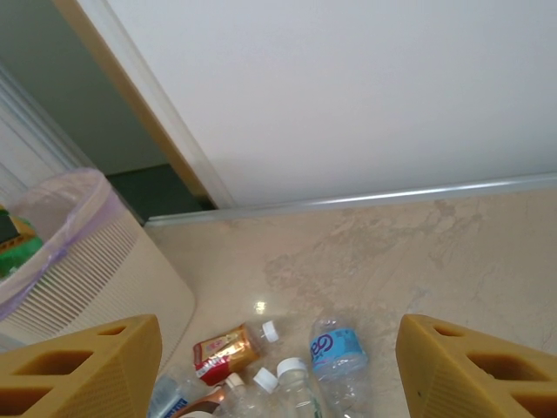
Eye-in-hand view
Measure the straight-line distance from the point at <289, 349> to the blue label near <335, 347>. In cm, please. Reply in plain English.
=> About 11 cm apart.
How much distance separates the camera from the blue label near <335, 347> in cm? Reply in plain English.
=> 44 cm.
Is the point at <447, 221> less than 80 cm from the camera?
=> yes
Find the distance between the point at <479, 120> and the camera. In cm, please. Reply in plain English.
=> 60 cm.
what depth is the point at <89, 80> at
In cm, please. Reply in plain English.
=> Roughly 266 cm.
